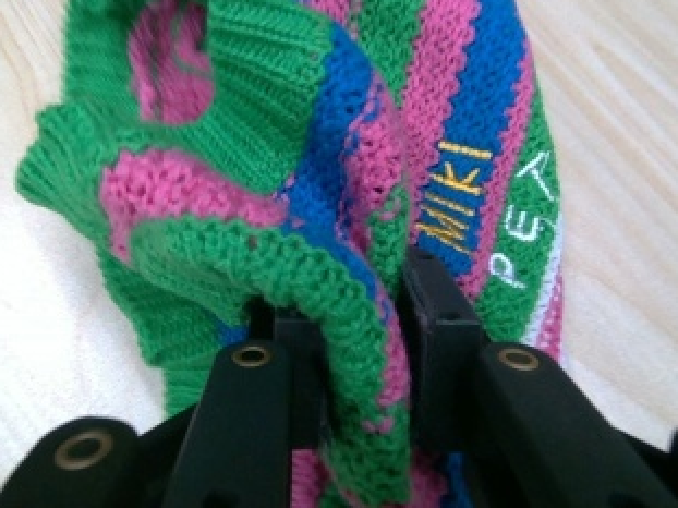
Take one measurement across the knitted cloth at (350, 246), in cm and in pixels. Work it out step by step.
Actual size ~ 9.7 cm
Edges: (97, 246), (561, 246)
Size in pixels = 561 - 97 = 464 px
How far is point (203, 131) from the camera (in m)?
0.100
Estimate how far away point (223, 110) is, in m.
0.097
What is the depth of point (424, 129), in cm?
10.2
